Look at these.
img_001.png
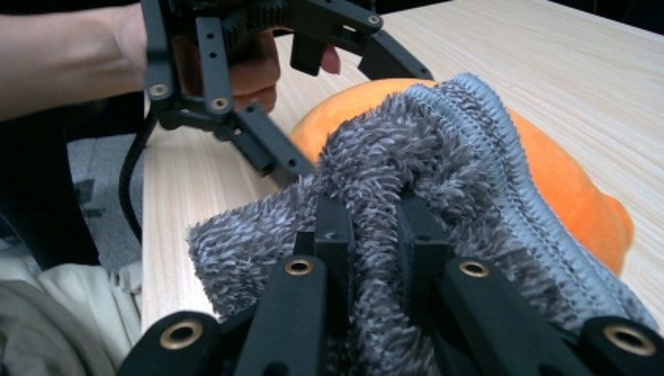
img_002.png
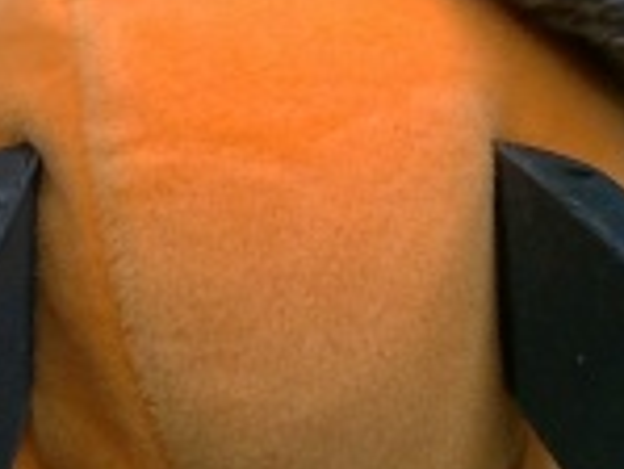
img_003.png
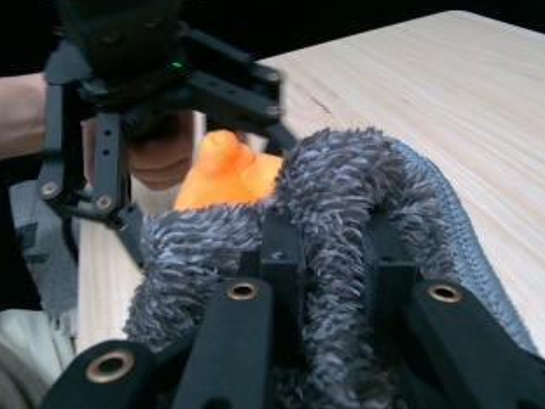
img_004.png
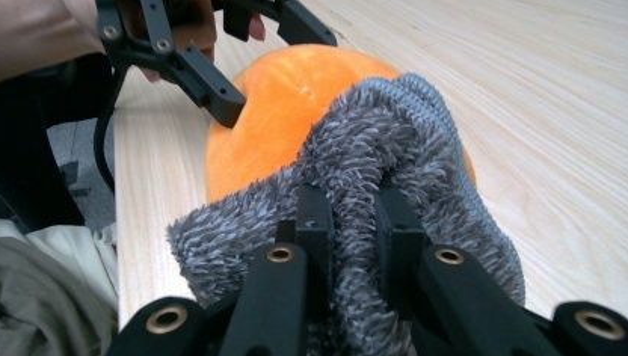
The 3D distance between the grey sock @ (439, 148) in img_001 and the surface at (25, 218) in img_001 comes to 471 mm.
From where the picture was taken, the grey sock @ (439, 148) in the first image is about 87 mm away.
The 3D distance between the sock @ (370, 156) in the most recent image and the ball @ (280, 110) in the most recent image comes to 56 mm.
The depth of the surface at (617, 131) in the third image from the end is 116 mm.
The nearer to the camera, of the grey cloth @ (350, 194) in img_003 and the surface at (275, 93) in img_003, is the grey cloth @ (350, 194) in img_003.
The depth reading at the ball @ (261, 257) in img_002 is 83 mm.
